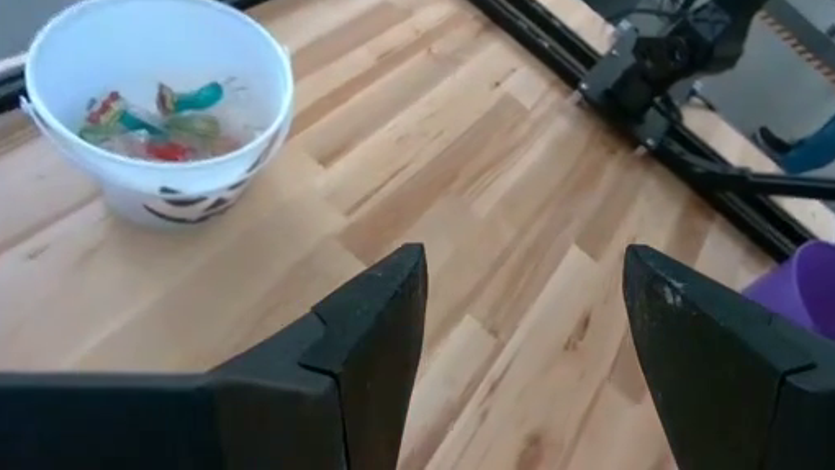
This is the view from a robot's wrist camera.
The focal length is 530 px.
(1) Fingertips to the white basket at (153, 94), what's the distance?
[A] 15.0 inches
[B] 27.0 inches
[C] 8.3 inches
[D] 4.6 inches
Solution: A
